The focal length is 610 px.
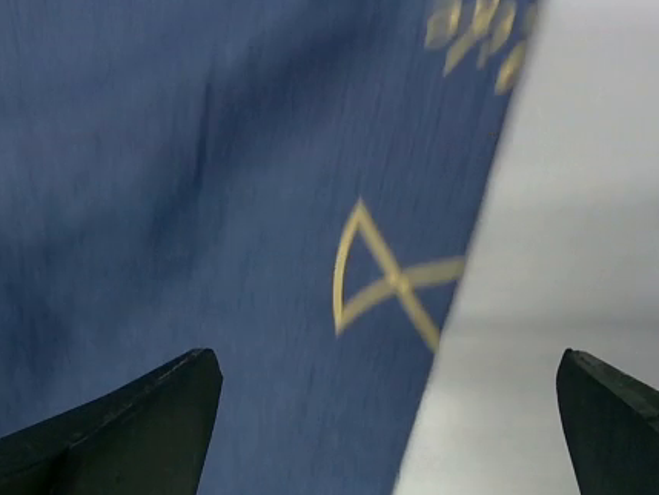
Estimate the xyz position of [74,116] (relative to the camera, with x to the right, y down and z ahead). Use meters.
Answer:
(-0.104, -0.053, 0.259)

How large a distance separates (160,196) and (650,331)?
0.197 meters

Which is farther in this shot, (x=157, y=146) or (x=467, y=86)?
(x=157, y=146)

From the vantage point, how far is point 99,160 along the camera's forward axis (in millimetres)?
258

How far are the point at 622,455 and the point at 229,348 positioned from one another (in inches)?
6.92

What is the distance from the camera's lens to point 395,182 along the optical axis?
0.229 m

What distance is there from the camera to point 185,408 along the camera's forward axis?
0.127 m

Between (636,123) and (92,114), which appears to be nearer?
(636,123)

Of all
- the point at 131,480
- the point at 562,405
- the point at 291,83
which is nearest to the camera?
the point at 131,480

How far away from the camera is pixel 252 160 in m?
0.242

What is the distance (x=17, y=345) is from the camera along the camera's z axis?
10.75 inches

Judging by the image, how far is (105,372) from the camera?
265 millimetres

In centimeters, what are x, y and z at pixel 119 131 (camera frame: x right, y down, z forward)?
(-8.4, -4.7, 25.5)

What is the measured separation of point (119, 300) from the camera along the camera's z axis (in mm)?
260

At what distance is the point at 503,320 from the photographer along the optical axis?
0.730 feet

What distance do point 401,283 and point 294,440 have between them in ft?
0.258

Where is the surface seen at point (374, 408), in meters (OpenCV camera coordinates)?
(0.018, 0.063, 0.236)

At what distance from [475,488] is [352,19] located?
18.6 centimetres

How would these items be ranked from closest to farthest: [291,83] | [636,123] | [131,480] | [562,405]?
1. [131,480]
2. [562,405]
3. [636,123]
4. [291,83]

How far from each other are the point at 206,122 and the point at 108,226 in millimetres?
61

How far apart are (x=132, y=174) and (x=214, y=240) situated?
0.142 feet

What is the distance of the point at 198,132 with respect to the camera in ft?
0.808

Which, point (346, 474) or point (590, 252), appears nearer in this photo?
point (590, 252)
